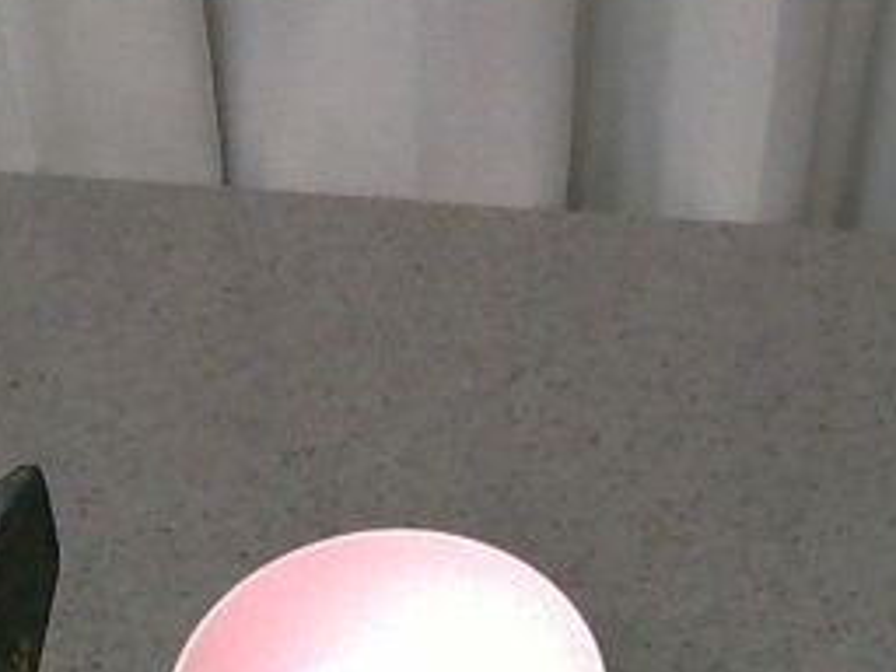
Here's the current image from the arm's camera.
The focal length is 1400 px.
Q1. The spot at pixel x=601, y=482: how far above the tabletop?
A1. approx. 0.0 in

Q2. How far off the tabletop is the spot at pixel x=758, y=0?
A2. approx. 4.5 in

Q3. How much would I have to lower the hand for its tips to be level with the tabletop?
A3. approx. 11.9 in

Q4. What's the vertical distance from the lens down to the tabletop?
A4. approx. 14.7 in

